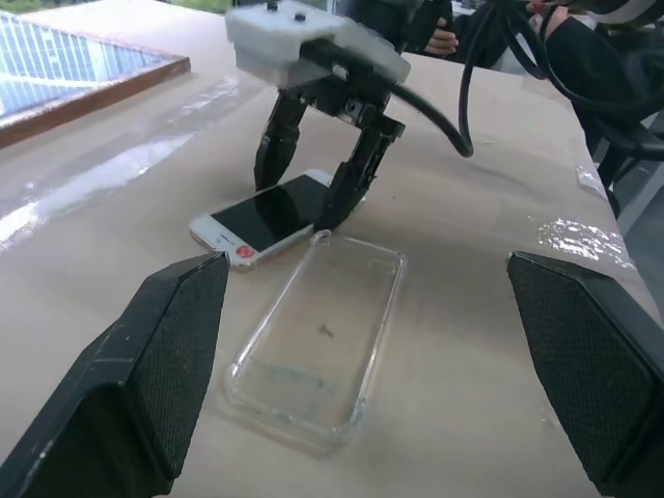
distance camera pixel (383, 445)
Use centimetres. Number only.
15.7

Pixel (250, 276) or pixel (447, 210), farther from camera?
pixel (447, 210)

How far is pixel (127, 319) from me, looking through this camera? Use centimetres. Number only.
6.6

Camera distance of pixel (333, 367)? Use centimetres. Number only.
18.5

